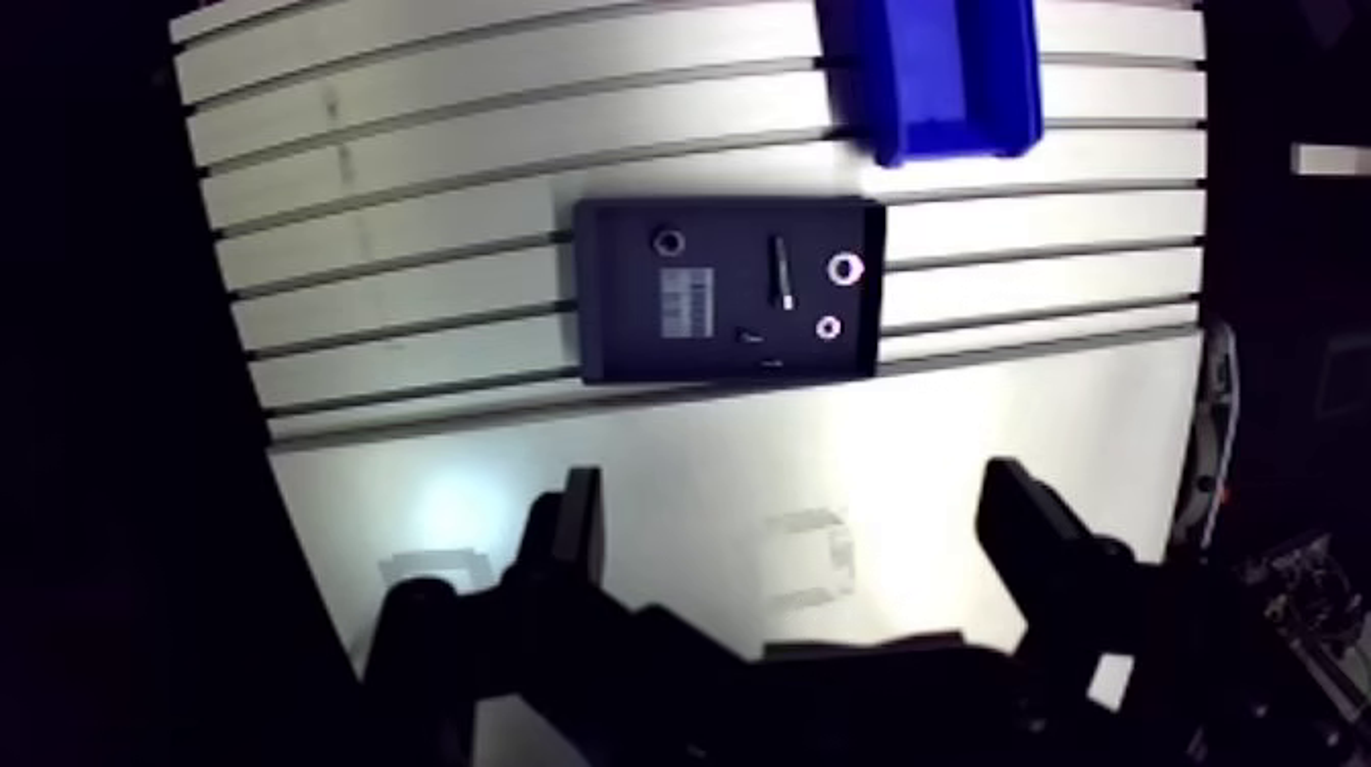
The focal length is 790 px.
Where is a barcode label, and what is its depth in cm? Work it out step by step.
Position in the image: (688, 284)
Endpoints: (686, 270), (686, 337)
Apparent size = 337 − 270 = 67 px
Actual size ≈ 4.8 cm
Depth = focal length × actual size ÷ apparent size = 790 × 4.8 ÷ 67 = 56.6 cm
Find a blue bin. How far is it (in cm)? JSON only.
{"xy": [949, 49], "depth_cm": 48.3}
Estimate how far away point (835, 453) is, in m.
0.59
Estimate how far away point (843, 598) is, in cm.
64.4
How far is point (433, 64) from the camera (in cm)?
48.2
